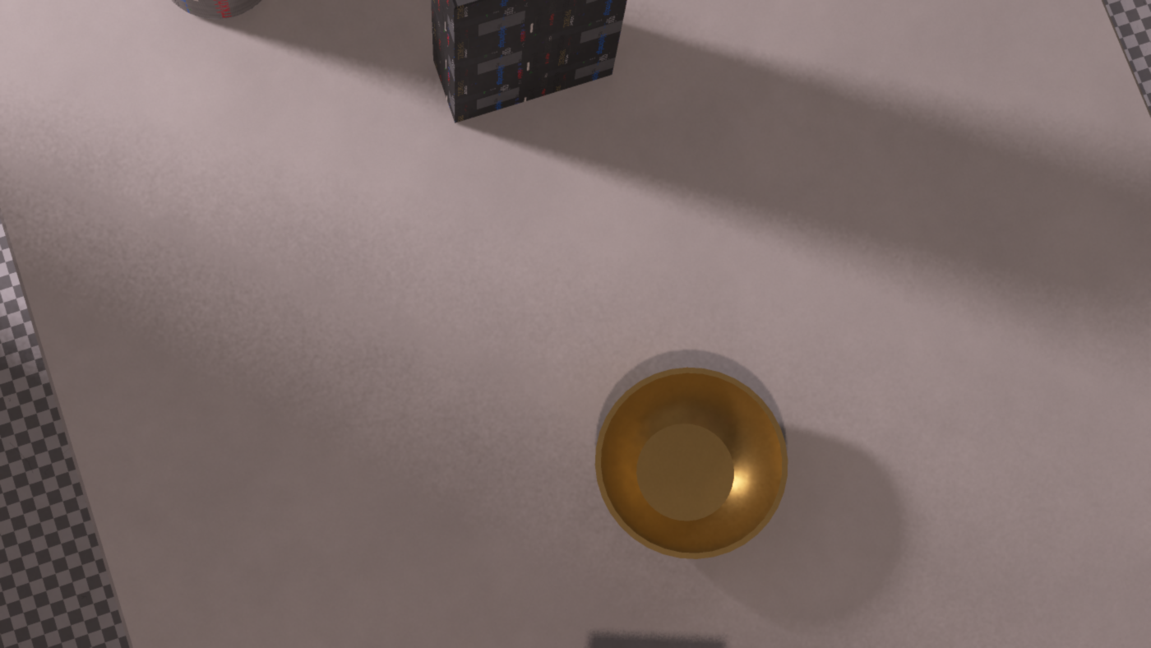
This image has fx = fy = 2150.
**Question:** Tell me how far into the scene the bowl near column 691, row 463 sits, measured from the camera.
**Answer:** About 113.1 cm from the camera.

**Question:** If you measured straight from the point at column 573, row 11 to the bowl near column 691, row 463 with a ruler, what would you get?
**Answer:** About 24.6 cm, straight-line.

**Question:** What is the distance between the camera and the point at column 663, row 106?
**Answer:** Roughly 117.9 cm.

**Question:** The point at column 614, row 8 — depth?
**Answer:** Depth: 107.9 cm.

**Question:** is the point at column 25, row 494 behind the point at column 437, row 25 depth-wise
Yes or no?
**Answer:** yes

